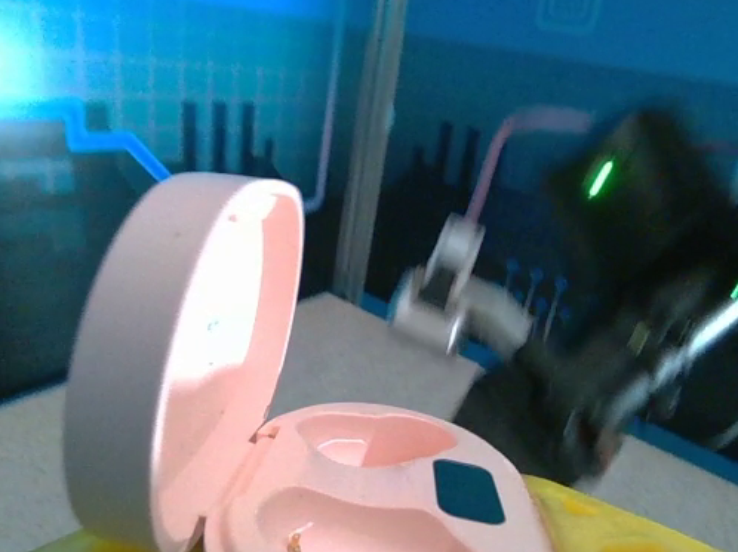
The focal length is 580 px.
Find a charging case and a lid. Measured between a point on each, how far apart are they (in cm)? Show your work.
Charging case: at (368, 532), depth ≈ 6.6 cm
Lid: at (193, 280), depth ≈ 4.9 cm
Offset across the image ≈ 3.2 cm
Depth offset = 6.6 − 4.9 = 1.7 cm
Distance = √(offset across the image² + depth offset²) = √(3.2² + 1.7²) = 3.6 cm
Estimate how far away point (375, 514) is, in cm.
6.6
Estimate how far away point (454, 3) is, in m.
0.775
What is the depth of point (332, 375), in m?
0.725
